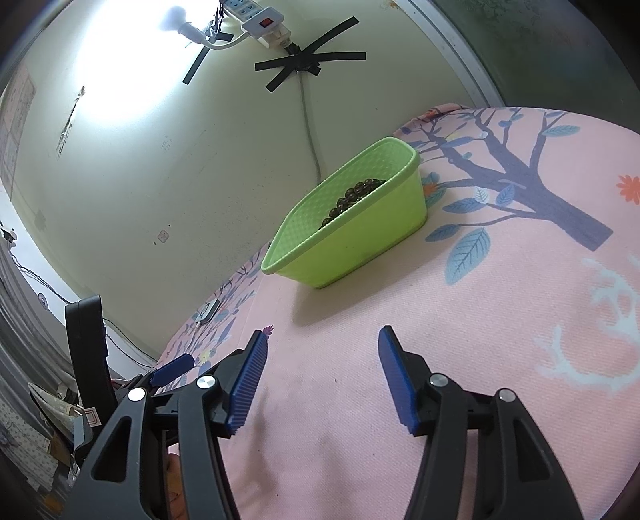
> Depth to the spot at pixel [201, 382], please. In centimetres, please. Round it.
roughly 7 centimetres
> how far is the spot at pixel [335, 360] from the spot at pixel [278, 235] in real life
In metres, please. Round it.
roughly 0.17 metres
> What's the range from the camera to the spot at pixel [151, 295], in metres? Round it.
roughly 0.61 metres
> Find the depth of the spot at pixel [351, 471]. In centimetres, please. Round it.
roughly 9 centimetres
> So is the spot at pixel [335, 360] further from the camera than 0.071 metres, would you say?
yes
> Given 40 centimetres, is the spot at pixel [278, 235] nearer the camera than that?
yes
